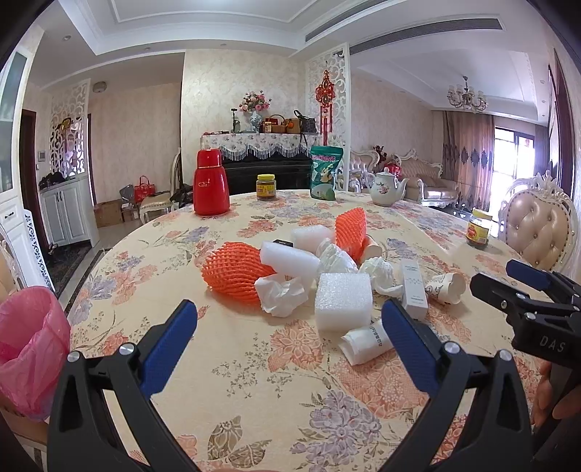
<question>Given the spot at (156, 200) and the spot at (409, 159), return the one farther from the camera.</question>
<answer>spot at (409, 159)</answer>
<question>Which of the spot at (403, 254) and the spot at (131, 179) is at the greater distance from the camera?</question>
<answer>spot at (131, 179)</answer>
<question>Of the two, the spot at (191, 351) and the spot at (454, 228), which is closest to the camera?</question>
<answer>spot at (191, 351)</answer>
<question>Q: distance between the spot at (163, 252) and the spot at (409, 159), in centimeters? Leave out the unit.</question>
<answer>492.5</answer>
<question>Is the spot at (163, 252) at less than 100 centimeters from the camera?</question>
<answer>yes</answer>
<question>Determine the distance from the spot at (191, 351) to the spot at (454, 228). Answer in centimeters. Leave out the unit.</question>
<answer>87.7</answer>
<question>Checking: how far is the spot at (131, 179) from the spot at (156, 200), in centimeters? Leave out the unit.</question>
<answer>137.1</answer>
